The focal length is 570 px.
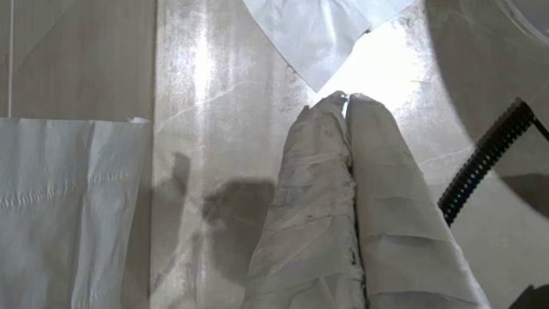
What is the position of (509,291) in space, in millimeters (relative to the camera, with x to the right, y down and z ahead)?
(254, 148, 600)

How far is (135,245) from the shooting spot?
1.876ft

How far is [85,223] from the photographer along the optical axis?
225 mm

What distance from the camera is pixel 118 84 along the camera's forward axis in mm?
504

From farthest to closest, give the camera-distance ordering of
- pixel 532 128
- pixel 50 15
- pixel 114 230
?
pixel 532 128 > pixel 50 15 > pixel 114 230

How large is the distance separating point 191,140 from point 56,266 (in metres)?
0.410

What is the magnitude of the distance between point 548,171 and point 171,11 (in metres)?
0.443

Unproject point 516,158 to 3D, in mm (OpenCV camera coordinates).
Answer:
(259, 4, 595)

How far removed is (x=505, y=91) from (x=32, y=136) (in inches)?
20.92

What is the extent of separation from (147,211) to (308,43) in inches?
9.75

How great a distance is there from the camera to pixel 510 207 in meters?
0.597

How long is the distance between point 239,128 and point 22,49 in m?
0.285

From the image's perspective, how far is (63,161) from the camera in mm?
199

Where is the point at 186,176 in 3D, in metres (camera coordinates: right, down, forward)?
(-0.095, 0.024, 0.607)

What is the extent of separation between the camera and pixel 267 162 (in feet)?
1.980

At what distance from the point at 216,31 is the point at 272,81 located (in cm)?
8.2

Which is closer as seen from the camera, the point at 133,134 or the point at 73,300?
the point at 73,300

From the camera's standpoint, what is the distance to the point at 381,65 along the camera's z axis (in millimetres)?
599

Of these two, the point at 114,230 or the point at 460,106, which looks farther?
the point at 460,106

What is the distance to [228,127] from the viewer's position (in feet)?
1.989

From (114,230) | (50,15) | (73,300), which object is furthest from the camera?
(50,15)

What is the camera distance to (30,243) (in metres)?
0.181

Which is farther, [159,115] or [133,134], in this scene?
[159,115]
